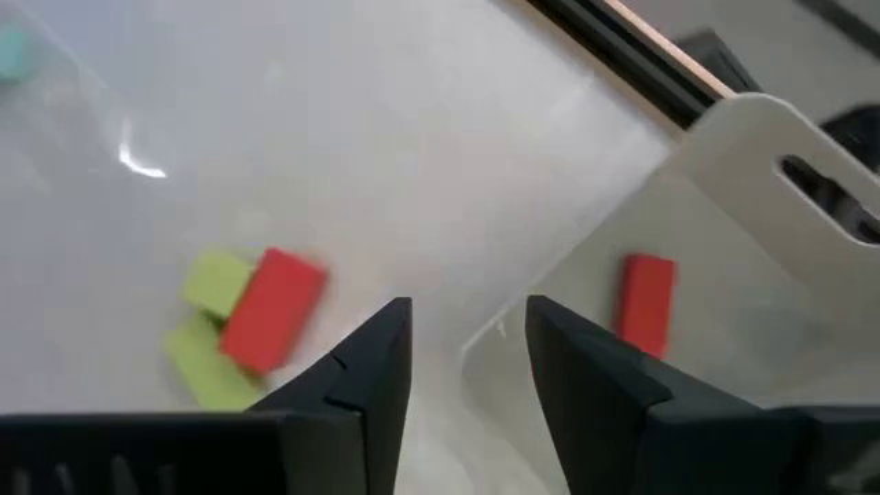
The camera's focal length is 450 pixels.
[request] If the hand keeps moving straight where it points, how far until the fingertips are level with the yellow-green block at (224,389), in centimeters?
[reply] 10.0
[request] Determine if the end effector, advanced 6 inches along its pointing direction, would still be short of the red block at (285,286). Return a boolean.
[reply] false
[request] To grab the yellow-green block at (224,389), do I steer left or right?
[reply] left
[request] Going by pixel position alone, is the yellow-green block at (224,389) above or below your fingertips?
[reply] below
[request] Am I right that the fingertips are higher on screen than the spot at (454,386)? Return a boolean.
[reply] true
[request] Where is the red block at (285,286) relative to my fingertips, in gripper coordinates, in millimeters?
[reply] 90 to the left / 47 down / 114 forward
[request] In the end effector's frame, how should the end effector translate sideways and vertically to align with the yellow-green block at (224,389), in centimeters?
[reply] 12.5 to the left / 10.2 down
